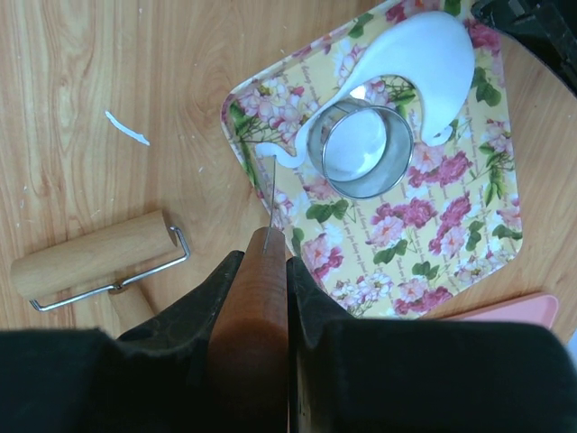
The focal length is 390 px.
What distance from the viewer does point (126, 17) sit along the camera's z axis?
0.737ft

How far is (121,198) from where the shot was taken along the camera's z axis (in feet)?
0.892

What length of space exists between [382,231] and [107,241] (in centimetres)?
22.9

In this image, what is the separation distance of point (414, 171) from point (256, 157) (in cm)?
14.0

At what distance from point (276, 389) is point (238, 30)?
0.747ft

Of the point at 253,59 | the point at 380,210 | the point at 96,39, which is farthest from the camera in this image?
the point at 380,210

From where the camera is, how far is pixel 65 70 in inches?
8.93

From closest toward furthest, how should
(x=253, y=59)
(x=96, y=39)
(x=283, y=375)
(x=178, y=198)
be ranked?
(x=283, y=375), (x=96, y=39), (x=253, y=59), (x=178, y=198)

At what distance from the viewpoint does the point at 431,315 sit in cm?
44.0

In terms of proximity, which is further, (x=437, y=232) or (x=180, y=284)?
(x=437, y=232)

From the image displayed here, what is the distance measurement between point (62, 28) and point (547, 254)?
0.517 meters

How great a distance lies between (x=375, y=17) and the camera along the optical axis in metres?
0.267

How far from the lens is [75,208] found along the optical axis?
0.265 metres

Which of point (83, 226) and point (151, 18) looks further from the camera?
point (83, 226)

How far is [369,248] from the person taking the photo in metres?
0.359

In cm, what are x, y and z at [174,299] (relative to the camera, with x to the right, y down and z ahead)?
(-9.6, 7.0, 32.4)

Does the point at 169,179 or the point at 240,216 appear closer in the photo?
the point at 169,179

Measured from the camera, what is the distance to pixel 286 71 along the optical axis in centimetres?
26.5

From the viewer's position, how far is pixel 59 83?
22.9cm

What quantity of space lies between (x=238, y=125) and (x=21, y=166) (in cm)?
14.3

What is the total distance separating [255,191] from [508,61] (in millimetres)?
236

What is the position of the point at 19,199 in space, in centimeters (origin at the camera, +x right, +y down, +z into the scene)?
(-17.9, -1.1, 25.1)

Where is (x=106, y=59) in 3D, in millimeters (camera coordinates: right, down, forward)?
(-111, -95, 231)
